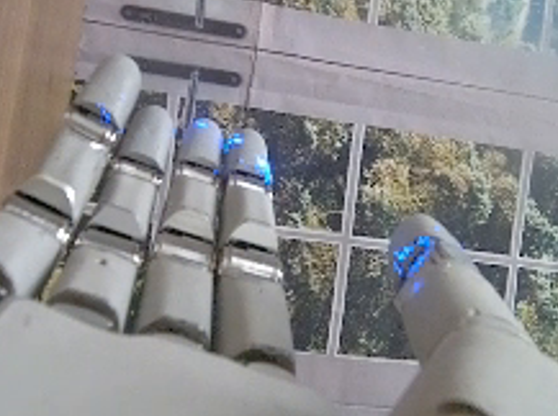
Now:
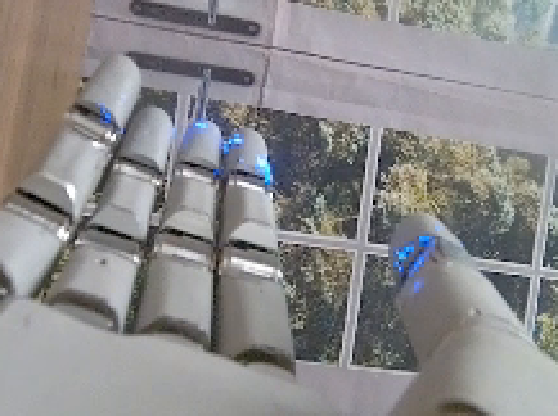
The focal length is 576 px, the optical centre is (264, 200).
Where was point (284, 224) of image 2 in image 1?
[271, 219]
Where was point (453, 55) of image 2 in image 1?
[432, 54]
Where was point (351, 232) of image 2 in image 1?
[335, 225]
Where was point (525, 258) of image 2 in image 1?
[503, 248]
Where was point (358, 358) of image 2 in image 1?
[344, 347]
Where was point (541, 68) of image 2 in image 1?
[515, 66]
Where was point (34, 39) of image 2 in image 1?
[30, 44]
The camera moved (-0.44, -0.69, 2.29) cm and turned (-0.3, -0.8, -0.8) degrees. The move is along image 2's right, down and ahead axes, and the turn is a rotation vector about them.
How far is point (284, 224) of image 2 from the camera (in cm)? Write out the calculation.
In image 1: (271, 219)
Lens distortion: small
Corrected for the turn = (271, 219) rotated by (0.3, 0.8, 0.8) degrees = (279, 216)
Parallax in y = 216 - 224 = -8 px, too small to triangulate
Depth by eye ≈ 57.9 cm
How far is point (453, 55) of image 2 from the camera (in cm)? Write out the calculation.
In image 1: (432, 54)
Lens distortion: small, but non-square pixels can throw off triangulation
Depth by eye ≈ 59.1 cm
